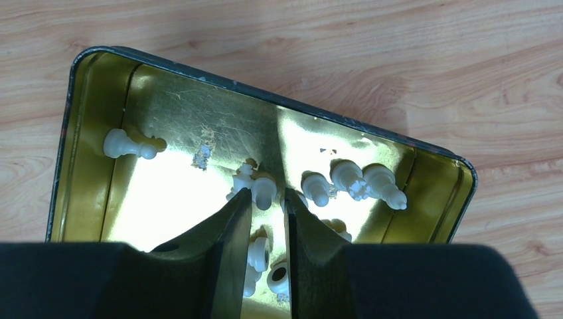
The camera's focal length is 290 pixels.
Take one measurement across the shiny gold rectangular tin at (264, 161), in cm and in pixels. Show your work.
Real span ≈ 17.0 cm
Edge pixels: (61, 141), (476, 183)
Span in the image = √((476 - 61)² + (183 - 141)²) = 417 px
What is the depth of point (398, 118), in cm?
17.0
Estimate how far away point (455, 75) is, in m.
0.17
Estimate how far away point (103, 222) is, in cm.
16.9
